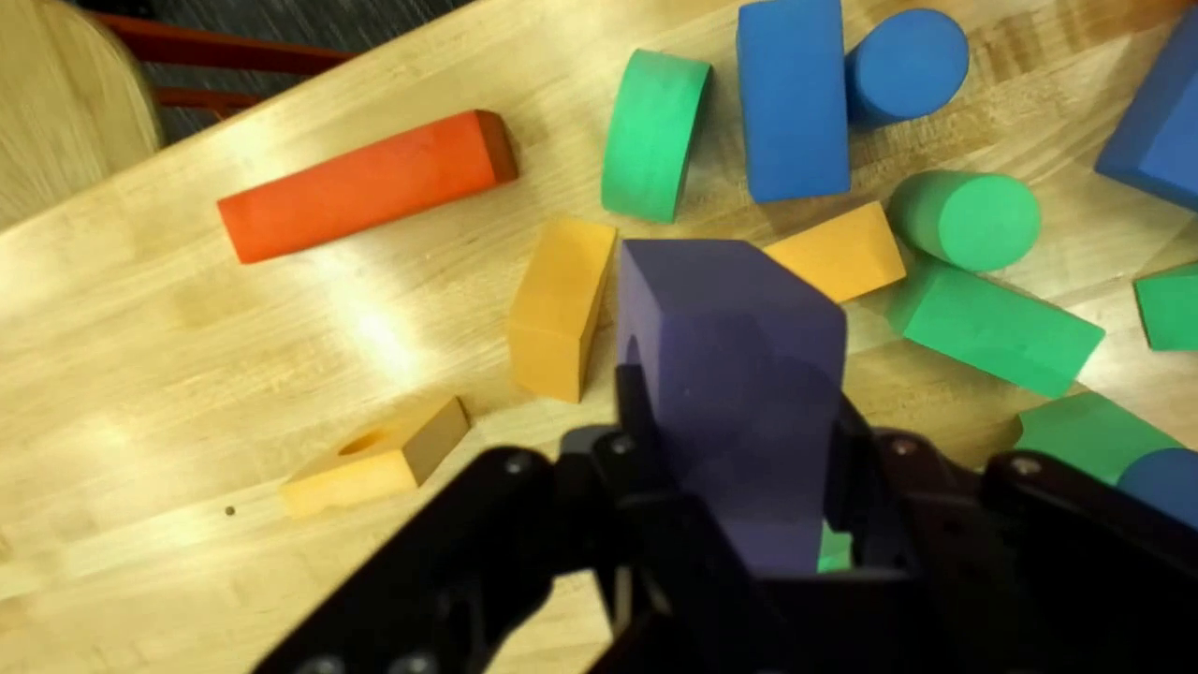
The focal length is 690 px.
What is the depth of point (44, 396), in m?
0.458
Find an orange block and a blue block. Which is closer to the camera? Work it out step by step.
Orange block: pixel (446, 160), depth ≈ 33.4 cm
Blue block: pixel (788, 29), depth ≈ 26.0 cm
Compare the depths: 26.0 < 33.4
Closer: blue block
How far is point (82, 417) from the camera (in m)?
0.457
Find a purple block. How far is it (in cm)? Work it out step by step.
Pixel: (730, 329)
Endpoints: (651, 406), (836, 410)
Size in pixels = sqrt((836 - 651)^2 + (410 - 406)^2) = 185 px
Actual size ≈ 3.8 cm
Distance = focal length * actual size / size in pixels = 690 * 3.8 / 185 = 14.2 cm
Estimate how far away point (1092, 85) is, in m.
0.312
